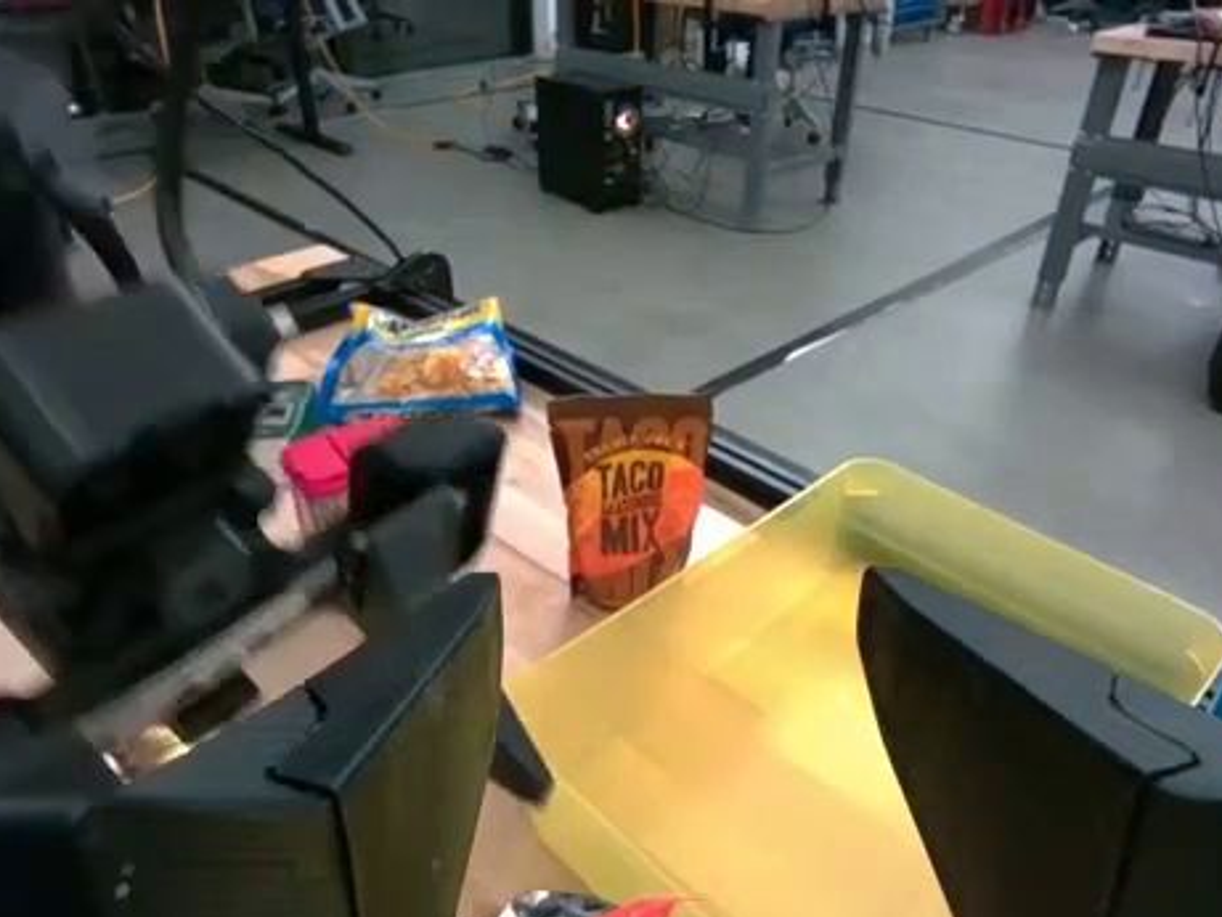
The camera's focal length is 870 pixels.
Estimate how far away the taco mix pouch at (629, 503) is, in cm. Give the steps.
Physical size ≈ 6.7 cm
Endpoints: (565, 503), (698, 503)
Size in the image = 698 - 565 = 133 px
Distance = focal length · physical size / size in the image = 870 · 6.7 / 133 = 43.8 cm
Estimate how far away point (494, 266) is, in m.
3.14
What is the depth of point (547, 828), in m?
0.33
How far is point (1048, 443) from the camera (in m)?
2.21
